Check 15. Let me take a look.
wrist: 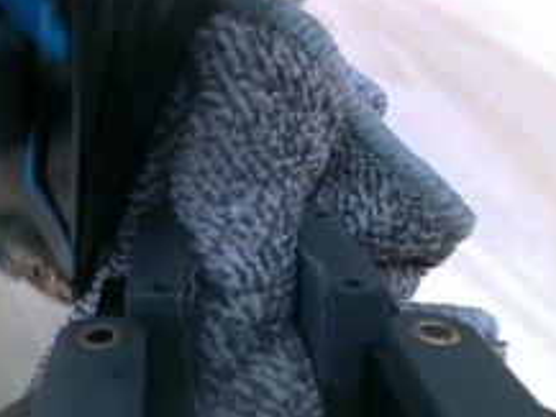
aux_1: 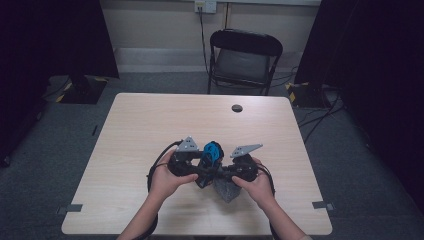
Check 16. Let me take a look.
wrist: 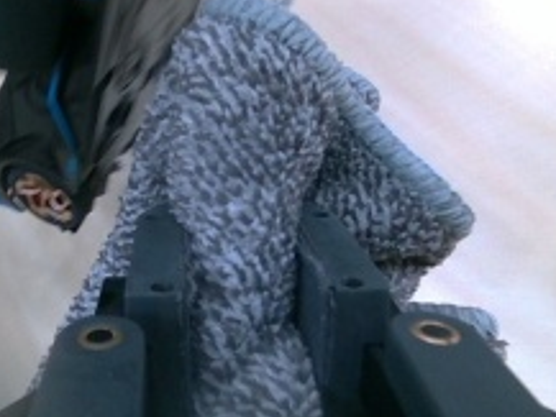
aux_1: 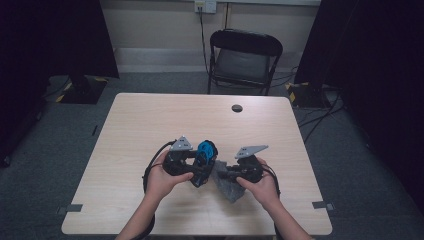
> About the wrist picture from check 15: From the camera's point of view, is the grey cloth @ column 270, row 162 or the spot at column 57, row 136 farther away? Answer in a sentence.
As for the spot at column 57, row 136 and the grey cloth @ column 270, row 162, the farther away is the grey cloth @ column 270, row 162.
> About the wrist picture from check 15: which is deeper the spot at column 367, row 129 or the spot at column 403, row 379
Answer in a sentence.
Out of the spot at column 367, row 129 and the spot at column 403, row 379, the one further from the camera is the spot at column 367, row 129.
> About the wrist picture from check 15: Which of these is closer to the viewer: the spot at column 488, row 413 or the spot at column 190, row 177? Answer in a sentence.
Of the spot at column 488, row 413 and the spot at column 190, row 177, the lower depth value goes to the spot at column 488, row 413.
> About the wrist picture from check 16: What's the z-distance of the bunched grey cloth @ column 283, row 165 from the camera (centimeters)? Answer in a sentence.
The bunched grey cloth @ column 283, row 165 has a depth from the camera of 8.8 cm.
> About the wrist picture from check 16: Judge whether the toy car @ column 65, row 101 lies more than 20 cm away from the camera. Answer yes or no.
No
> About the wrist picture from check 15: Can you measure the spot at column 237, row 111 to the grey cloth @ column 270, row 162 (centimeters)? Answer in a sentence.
The 3D distance between the spot at column 237, row 111 and the grey cloth @ column 270, row 162 comes to 0.9 cm.
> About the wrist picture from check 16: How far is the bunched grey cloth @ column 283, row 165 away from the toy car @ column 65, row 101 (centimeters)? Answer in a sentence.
Taking depth into account, the bunched grey cloth @ column 283, row 165 and the toy car @ column 65, row 101 are 4.6 cm apart.
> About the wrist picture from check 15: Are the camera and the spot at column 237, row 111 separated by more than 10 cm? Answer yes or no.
No
